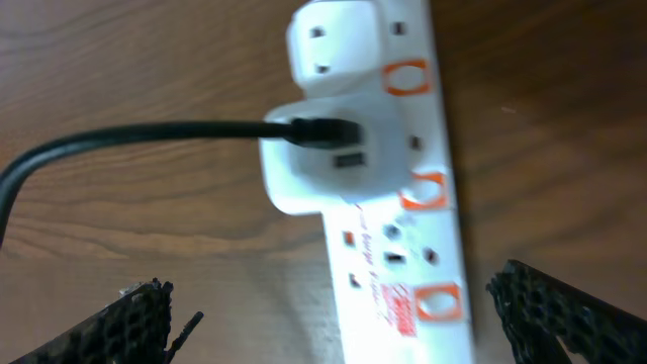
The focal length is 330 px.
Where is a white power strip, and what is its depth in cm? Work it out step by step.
Pixel: (360, 40)
Edge pixels: (270, 198), (452, 174)
Size in pixels = √((452 − 270)² + (198 − 174)²) = 184 px
Physical size ≈ 8.7 cm
Distance = focal length × physical size ÷ size in pixels = 330 × 8.7 ÷ 184 = 15.6 cm
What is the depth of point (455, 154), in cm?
16.9
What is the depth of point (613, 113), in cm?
14.4
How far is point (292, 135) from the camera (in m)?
0.096
